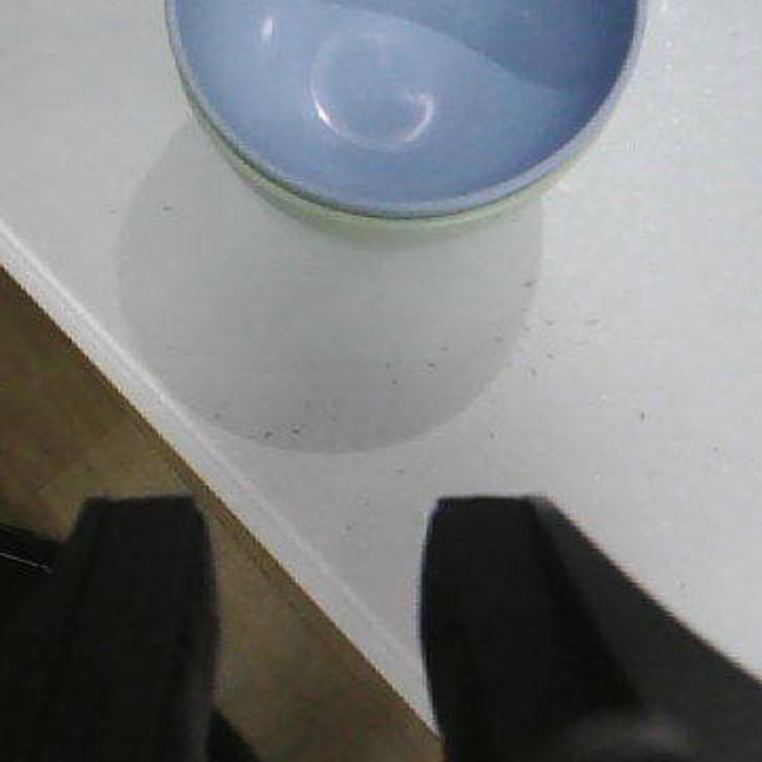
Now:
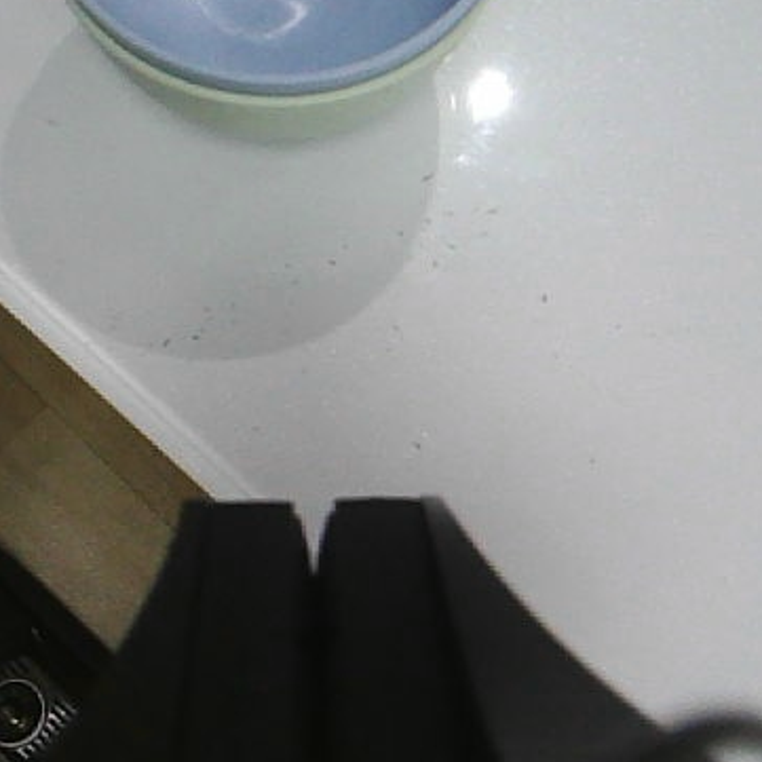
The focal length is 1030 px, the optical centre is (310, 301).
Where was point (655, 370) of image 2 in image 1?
[750, 496]
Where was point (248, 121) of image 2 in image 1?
[360, 233]
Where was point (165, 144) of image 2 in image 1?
[276, 237]
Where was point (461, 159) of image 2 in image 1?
[563, 267]
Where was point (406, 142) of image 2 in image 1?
[510, 248]
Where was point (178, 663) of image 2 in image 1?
on the gripper
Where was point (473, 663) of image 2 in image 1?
on the gripper
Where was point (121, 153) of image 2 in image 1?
[233, 244]
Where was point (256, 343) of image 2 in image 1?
[355, 441]
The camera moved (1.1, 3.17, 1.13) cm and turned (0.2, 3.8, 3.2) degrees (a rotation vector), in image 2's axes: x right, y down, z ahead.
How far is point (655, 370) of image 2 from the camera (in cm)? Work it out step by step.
Same point in image 1: (750, 496)
Lens distortion: small
Without the rotation = (750, 496) rotated by (-0.2, -3.8, -3.2) degrees = (682, 472)
Shift in y = 472 - 370 = 102 px
Pixels from centre = 472 - 301 = 171 px
Depth = (focal length * move down - pixels from centre * move ahead) / shift = (1030 * 3.17 - 171 * 1.13) / 102 = (3265.1 - 193.23) / 102 = 3071.87 / 102 = 30.1 cm
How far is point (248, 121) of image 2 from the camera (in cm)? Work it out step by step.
Same point in image 1: (360, 233)
Lens distortion: small
Without the rotation = (360, 233) rotated by (-0.2, -3.8, -3.2) degrees = (288, 236)
Shift in y = 236 - 121 = 115 px
Pixels from centre = 236 - 301 = -65 px
Depth = (focal length * move down - pixels from centre * move ahead) / shift = (1030 * 3.17 - (-65) * 1.13) / 115 = (3265.1 - (-73.45)) / 115 = 3338.55 / 115 = 29.0 cm
